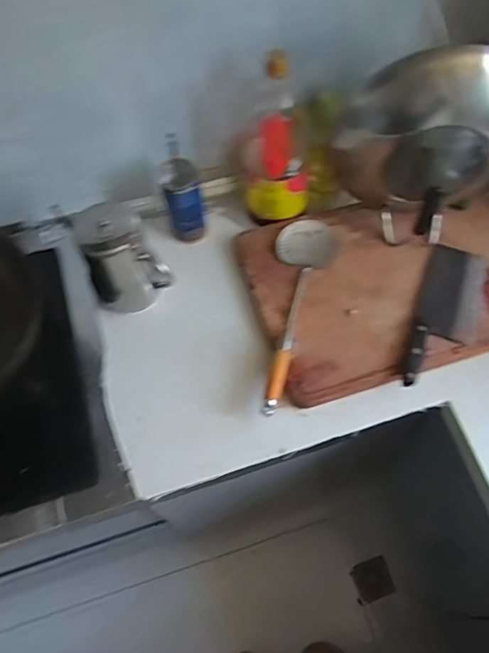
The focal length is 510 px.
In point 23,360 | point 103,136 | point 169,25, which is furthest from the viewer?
point 103,136

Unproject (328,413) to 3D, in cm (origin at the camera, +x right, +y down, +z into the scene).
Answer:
(13.3, 13.9, 78.8)

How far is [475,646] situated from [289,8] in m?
1.303

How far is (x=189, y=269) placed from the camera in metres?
0.906

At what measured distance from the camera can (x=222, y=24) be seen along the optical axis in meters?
0.809

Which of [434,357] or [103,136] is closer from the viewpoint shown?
[434,357]

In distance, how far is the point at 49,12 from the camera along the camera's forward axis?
778 millimetres

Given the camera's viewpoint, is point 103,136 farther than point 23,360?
Yes

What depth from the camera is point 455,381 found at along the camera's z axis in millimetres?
787

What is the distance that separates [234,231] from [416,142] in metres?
0.351

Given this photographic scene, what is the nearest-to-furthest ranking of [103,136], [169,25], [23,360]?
1. [23,360]
2. [169,25]
3. [103,136]

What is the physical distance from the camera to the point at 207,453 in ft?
2.586

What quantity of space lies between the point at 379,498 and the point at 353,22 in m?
0.978

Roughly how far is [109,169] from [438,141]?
1.863ft

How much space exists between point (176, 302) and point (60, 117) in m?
0.336

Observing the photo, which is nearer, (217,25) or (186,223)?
(217,25)

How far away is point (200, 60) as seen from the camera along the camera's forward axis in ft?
2.790

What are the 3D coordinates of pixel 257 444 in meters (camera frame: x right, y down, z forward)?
(0.022, 0.186, 0.783)

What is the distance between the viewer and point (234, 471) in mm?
779

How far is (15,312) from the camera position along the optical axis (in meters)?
0.761

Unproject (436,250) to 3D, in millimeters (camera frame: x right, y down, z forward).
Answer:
(355, -138, 924)

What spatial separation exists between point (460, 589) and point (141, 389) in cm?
84.8

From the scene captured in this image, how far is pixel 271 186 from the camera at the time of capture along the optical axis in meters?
0.896
